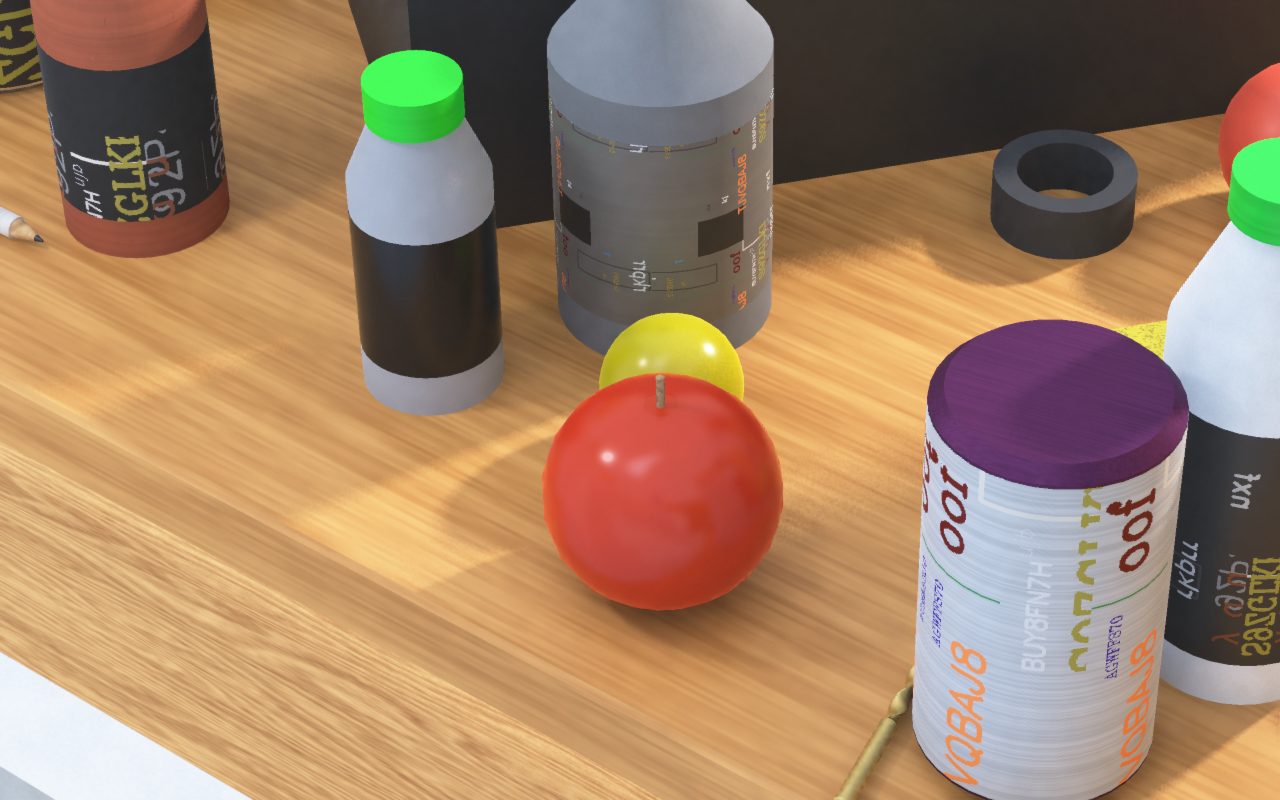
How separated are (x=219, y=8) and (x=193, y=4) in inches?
6.35

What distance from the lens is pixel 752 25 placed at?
3.227ft

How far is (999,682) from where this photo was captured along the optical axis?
84.5 cm

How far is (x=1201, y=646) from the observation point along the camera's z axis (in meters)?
0.90

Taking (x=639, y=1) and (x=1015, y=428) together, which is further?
(x=639, y=1)

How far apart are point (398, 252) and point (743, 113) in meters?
0.11

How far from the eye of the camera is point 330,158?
1120 millimetres

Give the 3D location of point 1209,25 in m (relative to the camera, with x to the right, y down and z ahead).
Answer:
(0.194, -0.127, 1.105)

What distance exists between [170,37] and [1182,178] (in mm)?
342

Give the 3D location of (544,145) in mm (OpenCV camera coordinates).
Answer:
(-31, -84, 1070)

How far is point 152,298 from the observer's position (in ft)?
3.48

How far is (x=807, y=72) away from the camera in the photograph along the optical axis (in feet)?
3.53

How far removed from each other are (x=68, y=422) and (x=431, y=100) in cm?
16.6

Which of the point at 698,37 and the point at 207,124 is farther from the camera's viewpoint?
the point at 207,124

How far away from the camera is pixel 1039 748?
0.86 m

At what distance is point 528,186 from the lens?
1.08m

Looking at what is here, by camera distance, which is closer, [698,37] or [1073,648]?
[1073,648]
